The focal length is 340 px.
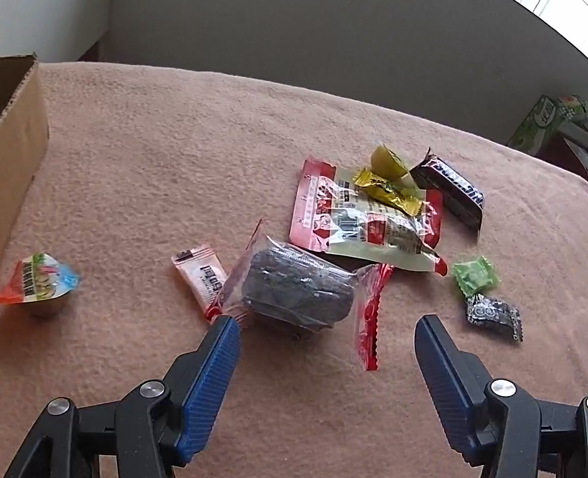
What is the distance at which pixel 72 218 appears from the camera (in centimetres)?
15.9

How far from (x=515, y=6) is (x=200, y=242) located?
0.836 m

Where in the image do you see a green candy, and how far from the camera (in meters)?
(473,274), 0.203 meters

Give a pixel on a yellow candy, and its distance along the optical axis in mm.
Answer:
(389, 189), 216 mm

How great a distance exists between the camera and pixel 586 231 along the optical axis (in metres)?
0.304

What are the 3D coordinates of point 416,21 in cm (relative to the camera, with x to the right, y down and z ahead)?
(24.8, -46.2, 58.7)

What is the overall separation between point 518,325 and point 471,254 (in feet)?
0.206

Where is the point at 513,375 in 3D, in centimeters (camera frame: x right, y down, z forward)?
(13.2, 8.5, 16.6)

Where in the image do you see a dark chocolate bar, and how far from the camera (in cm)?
(451,189), 23.5 cm

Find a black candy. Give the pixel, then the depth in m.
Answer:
(492,315), 0.183 m

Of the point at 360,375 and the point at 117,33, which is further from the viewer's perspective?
the point at 117,33

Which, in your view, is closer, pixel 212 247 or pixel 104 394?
pixel 104 394

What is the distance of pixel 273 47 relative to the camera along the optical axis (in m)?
0.635

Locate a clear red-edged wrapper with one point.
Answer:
[297, 290]

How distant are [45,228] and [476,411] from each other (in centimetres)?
20.2

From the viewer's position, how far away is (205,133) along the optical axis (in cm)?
22.4

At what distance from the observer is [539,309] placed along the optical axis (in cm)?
20.7

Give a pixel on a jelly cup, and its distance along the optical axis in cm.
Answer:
(35, 288), 11.5 cm

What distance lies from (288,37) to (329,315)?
2.156ft

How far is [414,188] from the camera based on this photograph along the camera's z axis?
22.5cm

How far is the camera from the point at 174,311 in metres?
0.147

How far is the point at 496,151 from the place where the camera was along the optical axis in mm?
337

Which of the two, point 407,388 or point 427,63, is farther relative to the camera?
point 427,63
